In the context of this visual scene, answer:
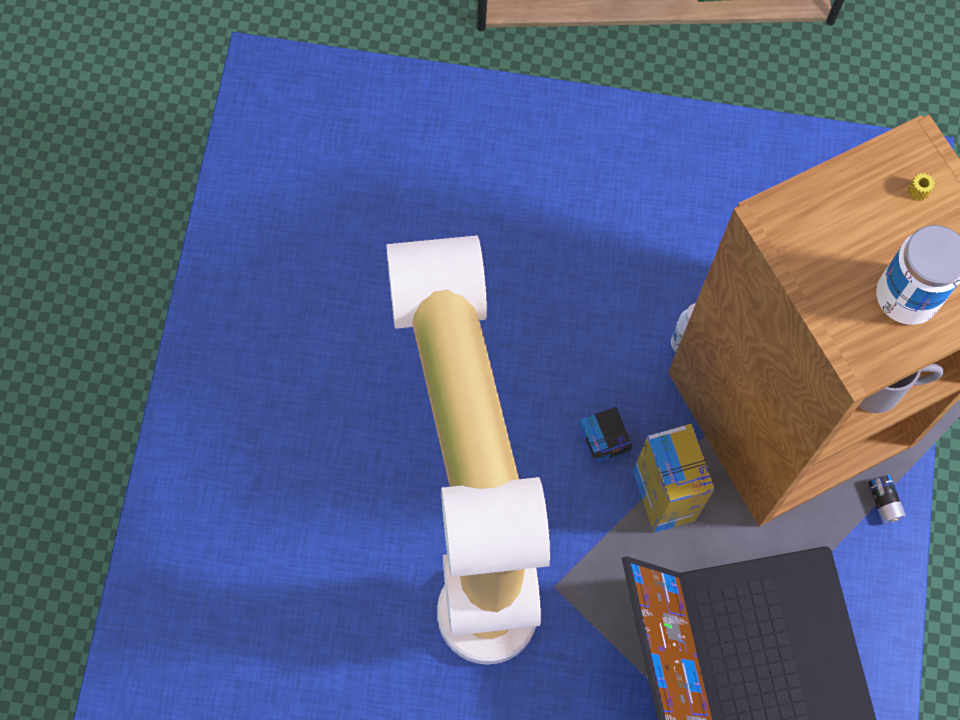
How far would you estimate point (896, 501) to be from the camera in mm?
2312

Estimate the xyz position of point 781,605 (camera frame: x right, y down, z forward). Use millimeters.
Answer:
(412, 336, 2278)

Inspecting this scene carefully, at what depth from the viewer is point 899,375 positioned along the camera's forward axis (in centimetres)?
181.1

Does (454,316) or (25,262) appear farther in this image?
(25,262)

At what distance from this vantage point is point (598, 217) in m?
2.48

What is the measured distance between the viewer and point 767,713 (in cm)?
222.7

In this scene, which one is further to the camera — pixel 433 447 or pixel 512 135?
pixel 512 135

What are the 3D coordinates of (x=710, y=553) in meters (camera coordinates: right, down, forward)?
(0.320, 0.269, 2.312)

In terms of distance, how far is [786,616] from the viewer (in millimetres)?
2273

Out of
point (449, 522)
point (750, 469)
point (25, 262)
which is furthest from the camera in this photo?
point (25, 262)

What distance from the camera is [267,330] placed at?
2.41 meters

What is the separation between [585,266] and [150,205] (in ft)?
3.98

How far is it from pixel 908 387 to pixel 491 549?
550 mm

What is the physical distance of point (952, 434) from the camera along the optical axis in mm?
3215

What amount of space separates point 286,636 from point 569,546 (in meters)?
0.41

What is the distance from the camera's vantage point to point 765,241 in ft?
6.10

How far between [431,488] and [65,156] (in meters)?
1.42
